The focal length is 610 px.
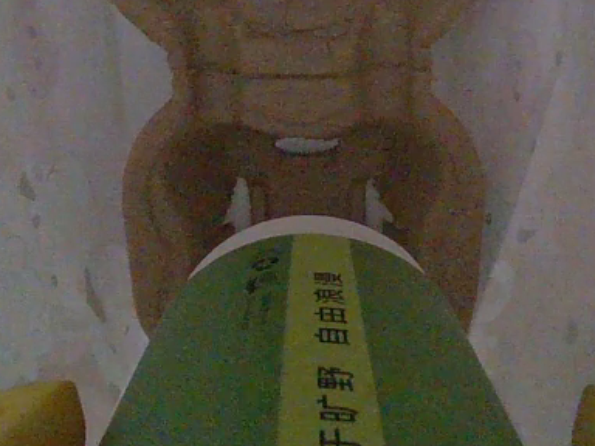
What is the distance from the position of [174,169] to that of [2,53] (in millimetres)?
74

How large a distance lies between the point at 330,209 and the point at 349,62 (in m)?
0.063

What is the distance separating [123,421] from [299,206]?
0.142 m

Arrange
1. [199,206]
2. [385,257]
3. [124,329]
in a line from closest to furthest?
[385,257]
[199,206]
[124,329]

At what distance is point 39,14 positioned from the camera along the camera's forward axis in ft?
0.653

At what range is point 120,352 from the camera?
253 mm

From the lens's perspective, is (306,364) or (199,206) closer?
(306,364)

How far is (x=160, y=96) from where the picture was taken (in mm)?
210

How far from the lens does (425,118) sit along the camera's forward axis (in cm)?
17.6

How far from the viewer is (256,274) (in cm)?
10.3

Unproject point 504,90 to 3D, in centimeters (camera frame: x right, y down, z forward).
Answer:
(7.0, -4.5, 20.3)

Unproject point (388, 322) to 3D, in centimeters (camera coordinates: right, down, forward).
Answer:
(1.4, 1.5, 9.3)

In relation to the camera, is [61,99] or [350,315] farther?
[61,99]

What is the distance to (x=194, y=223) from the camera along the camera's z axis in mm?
204

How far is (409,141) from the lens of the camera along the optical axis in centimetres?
18.7

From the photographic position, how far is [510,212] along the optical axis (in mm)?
222

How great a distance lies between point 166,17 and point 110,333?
137mm

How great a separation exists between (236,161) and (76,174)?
2.36 inches

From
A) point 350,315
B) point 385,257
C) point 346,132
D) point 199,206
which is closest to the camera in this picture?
point 350,315

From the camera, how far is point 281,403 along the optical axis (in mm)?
75

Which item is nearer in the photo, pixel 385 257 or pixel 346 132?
pixel 385 257

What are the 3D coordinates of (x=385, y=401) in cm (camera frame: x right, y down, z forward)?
(1.1, 2.3, 7.7)
